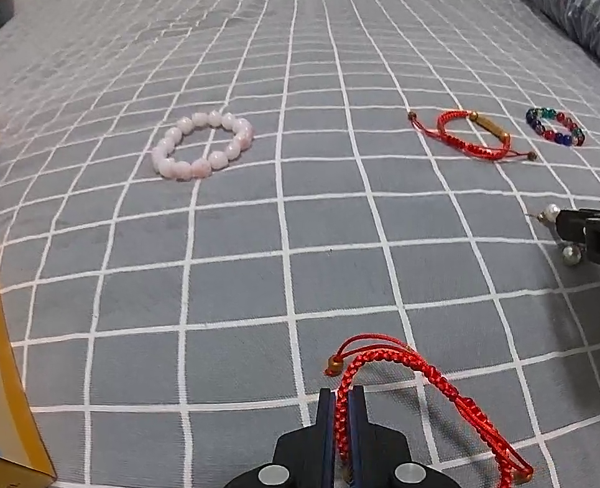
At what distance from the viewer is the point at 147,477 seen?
4.81 inches

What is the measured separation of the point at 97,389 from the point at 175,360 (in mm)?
41

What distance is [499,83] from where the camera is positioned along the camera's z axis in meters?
0.35

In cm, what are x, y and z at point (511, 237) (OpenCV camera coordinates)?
(12.0, -0.8, 19.6)

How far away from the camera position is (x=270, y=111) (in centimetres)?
29.2

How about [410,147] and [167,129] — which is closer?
[410,147]

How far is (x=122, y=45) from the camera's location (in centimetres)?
49.7

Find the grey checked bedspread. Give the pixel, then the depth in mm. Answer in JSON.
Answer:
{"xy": [280, 214], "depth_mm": 207}

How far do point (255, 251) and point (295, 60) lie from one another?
271mm

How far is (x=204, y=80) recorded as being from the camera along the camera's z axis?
351 millimetres

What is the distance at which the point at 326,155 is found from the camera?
24.5cm

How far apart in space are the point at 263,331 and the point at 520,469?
0.12 metres

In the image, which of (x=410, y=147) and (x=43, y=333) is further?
(x=410, y=147)

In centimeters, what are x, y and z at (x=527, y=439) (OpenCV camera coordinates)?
(9.5, 7.9, 12.4)

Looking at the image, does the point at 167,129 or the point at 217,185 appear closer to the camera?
the point at 217,185

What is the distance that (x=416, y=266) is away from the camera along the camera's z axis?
183mm

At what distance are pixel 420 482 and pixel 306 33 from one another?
0.51 meters

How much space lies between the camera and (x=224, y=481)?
121 mm

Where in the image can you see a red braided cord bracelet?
[464, 406]
